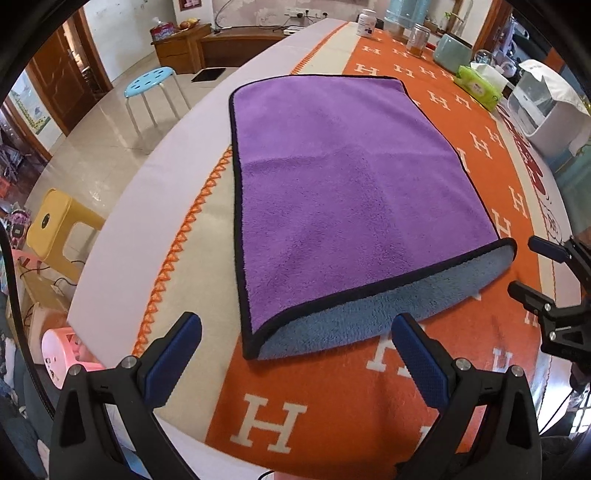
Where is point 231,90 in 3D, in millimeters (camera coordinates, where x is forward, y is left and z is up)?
(261, 90, 231)

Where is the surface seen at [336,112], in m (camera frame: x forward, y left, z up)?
(0.237, -0.051, 0.167)

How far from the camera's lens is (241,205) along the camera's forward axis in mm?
184

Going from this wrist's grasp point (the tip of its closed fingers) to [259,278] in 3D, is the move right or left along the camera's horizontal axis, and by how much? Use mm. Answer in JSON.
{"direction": "left", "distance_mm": 25}

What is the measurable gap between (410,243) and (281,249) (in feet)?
0.365

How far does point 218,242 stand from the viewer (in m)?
0.177

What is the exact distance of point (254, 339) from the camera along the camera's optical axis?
0.129 metres

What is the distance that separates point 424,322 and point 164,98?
7.431 ft

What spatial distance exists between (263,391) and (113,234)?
201 mm

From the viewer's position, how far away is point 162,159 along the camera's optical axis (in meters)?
0.209

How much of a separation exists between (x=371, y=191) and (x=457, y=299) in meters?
0.127

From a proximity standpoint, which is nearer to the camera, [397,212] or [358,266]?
[358,266]

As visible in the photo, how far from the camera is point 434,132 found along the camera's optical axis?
0.790ft

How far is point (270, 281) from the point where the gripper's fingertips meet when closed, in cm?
3.7

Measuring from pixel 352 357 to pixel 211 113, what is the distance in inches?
12.08

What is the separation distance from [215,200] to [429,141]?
269 millimetres

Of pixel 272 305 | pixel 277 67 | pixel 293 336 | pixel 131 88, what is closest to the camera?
pixel 293 336

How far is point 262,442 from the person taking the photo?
12.3 centimetres

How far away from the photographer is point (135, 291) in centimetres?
15.8

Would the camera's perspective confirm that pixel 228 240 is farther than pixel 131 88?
No

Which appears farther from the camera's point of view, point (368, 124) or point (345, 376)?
point (368, 124)

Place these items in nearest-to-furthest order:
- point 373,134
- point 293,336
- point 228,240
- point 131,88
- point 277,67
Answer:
1. point 293,336
2. point 228,240
3. point 373,134
4. point 277,67
5. point 131,88

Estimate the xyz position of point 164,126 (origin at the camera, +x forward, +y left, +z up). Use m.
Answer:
(1.271, 0.942, 0.894)

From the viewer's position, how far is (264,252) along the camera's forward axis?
17.0cm

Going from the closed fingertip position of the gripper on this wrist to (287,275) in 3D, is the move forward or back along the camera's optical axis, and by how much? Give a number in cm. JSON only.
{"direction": "forward", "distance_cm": 3.4}

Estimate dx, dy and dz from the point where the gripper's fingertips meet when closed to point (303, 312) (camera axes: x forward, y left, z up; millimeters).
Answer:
(0, -5, -2)

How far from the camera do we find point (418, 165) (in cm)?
21.5
